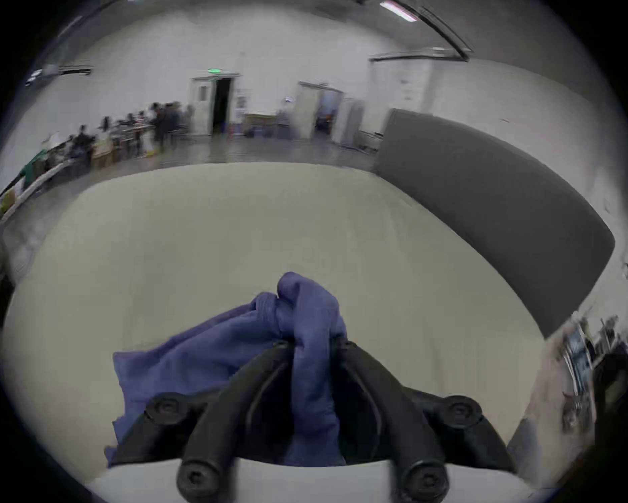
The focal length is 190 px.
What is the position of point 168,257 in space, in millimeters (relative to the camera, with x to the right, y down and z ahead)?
(-323, 13, 345)

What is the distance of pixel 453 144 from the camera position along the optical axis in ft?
2.108

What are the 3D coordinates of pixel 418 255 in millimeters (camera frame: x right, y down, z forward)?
(319, 12, 523)

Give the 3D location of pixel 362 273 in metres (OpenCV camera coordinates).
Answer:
(0.109, 0.050, 0.417)

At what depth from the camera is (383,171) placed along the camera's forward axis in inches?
44.52

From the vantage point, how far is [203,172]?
0.790 m

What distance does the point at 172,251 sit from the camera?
1.187ft

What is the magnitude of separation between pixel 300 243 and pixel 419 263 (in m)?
0.341

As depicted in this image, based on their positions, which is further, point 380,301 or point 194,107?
point 194,107

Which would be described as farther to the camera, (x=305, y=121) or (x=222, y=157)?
(x=305, y=121)

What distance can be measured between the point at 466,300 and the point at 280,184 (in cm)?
77.7

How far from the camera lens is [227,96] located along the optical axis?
4.392 metres

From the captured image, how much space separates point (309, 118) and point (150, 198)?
7.025 m

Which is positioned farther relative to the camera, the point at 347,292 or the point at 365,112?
the point at 365,112

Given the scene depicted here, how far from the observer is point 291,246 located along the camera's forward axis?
0.451 metres

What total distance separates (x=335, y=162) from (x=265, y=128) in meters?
3.030

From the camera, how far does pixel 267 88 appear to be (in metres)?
4.615

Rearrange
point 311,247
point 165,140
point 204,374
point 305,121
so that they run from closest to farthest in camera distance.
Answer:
point 204,374, point 311,247, point 165,140, point 305,121

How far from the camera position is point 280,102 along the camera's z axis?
5.106 metres

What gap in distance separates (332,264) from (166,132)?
4.914 metres

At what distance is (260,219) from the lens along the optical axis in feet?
1.705

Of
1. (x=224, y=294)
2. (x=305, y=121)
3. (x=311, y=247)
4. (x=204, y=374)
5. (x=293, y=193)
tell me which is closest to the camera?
(x=204, y=374)

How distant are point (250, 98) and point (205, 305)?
22.731ft
